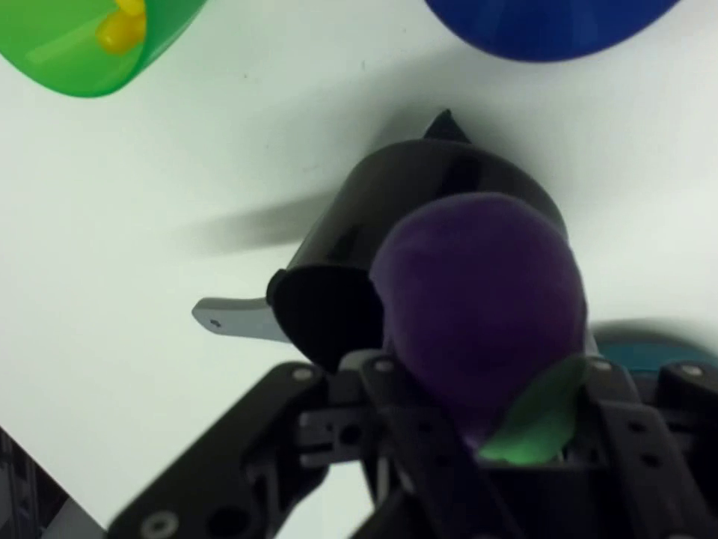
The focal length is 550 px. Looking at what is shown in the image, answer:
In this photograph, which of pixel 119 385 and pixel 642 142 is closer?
pixel 642 142

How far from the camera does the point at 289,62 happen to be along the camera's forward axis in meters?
0.259

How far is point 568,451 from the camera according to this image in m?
0.125

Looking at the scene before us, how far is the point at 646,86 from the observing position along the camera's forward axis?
0.223m

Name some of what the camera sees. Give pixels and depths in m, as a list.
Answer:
- black pot (384, 199): 0.217 m
- green leaf (537, 427): 0.124 m

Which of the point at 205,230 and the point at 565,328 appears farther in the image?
the point at 205,230

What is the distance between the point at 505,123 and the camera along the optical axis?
24.7cm

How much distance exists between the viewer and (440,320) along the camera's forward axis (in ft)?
0.424

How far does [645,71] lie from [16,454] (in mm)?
2985

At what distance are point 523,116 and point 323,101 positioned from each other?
3.69 inches

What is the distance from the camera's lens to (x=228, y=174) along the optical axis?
30.8cm

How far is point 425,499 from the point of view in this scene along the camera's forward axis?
7.9 cm

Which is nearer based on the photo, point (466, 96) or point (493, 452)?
point (493, 452)

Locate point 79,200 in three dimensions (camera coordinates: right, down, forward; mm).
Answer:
(-181, -45, 353)

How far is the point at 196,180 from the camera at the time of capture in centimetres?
31.7

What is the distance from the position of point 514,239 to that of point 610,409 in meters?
0.045

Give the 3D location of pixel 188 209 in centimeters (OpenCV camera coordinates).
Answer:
(-10.3, -3.7, 33.1)

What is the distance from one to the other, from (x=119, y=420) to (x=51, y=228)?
0.713 ft
